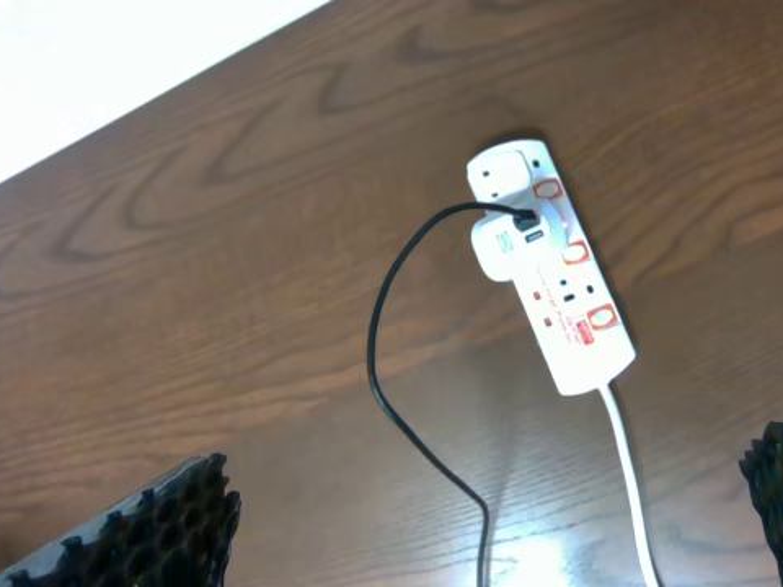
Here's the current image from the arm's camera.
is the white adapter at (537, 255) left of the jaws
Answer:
No.
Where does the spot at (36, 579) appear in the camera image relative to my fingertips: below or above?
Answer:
The spot at (36, 579) appears below the fingertips in the camera image.
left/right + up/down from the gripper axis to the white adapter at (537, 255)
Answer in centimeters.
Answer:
It's 4.7 cm right and 6.6 cm down in the gripper's frame.
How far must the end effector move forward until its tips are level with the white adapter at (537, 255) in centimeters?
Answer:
About 29.3 cm, forward only.
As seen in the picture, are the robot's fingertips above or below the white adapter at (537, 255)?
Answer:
The robot's fingertips appear below the white adapter at (537, 255) in the picture.
